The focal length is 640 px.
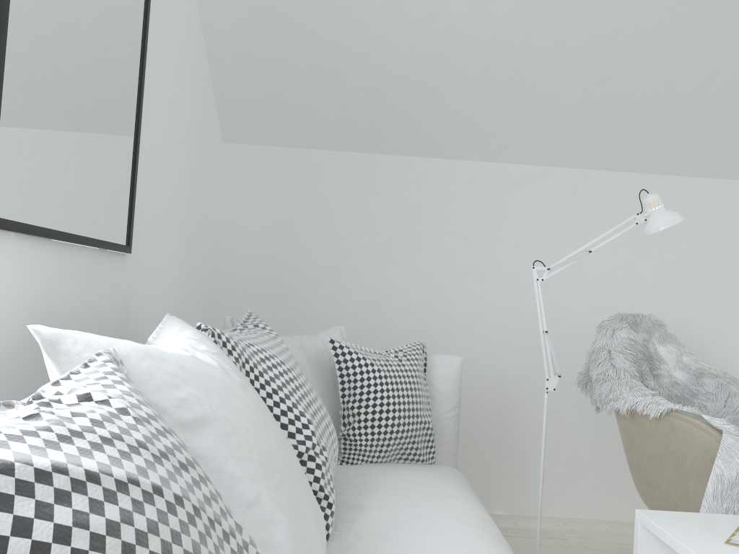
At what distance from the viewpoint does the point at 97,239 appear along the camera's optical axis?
1.55 m

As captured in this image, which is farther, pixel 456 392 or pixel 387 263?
pixel 387 263

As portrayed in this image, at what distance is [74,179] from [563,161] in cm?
222

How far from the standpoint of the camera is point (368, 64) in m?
2.55

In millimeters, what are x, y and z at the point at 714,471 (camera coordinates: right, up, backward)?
(936, -527, -1735)

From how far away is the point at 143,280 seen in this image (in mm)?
1952

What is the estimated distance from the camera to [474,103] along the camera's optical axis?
2.70 metres

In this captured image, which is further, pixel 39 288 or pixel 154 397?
pixel 39 288

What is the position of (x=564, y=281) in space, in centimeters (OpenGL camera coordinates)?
(91, -2, -299)

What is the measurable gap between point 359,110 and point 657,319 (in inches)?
58.4

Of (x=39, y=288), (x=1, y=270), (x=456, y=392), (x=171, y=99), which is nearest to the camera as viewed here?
(x=1, y=270)

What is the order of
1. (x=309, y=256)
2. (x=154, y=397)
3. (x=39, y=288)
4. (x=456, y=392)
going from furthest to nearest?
(x=309, y=256)
(x=456, y=392)
(x=39, y=288)
(x=154, y=397)

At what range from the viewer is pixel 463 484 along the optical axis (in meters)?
1.91

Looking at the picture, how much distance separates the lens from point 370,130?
9.37 ft

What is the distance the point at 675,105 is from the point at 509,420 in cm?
154

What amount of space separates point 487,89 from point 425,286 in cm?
91

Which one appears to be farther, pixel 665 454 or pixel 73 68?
pixel 665 454

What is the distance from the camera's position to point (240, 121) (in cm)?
284

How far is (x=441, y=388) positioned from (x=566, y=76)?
1351 mm

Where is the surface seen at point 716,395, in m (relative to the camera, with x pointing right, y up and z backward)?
(1.28, -0.44, -2.37)

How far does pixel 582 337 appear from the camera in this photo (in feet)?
9.78

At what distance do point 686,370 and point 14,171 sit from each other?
90.7 inches

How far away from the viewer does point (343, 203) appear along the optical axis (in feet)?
9.72
